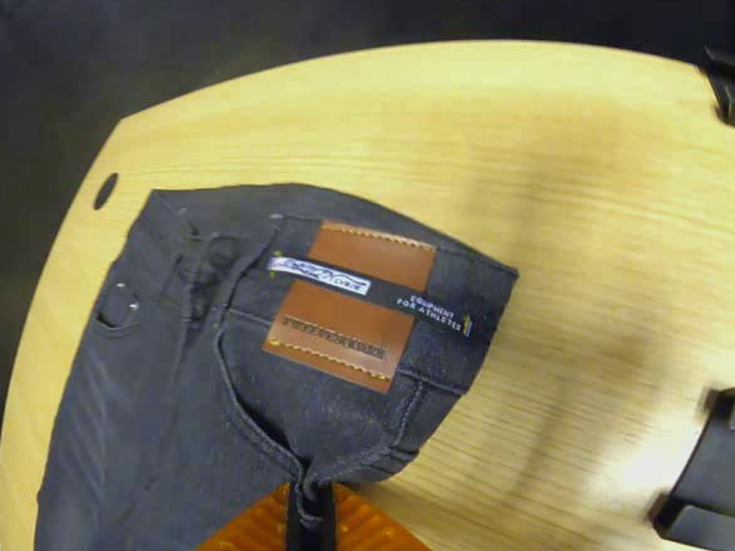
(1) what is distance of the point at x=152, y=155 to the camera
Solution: The depth is 35.7 centimetres.
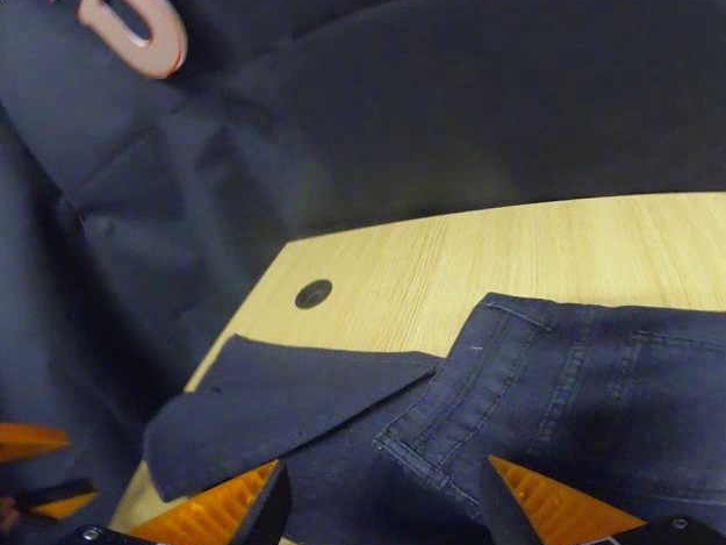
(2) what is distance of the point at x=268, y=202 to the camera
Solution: The depth is 54.7 centimetres.
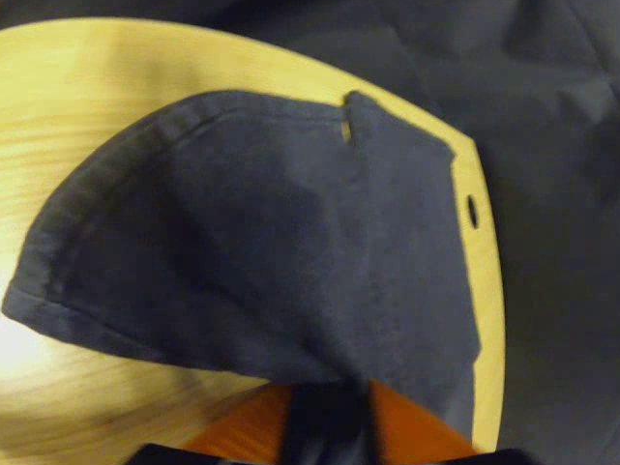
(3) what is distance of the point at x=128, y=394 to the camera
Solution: The depth is 9.7 centimetres.
